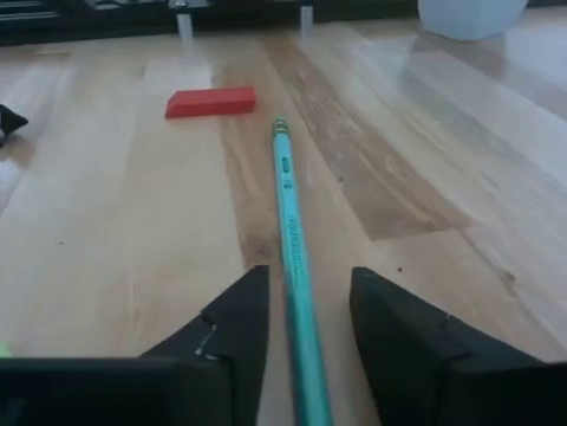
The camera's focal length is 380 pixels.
distance camera to point (x=40, y=241) (inches) = 5
camera range to point (x=253, y=295) (inches) = 3
depth order point (x=388, y=251) vs point (x=288, y=363) - farther = point (x=388, y=251)
3D dist point (x=40, y=241) to point (x=388, y=251) (inches) = 5
point (x=308, y=294) observed depth (inches) = 4
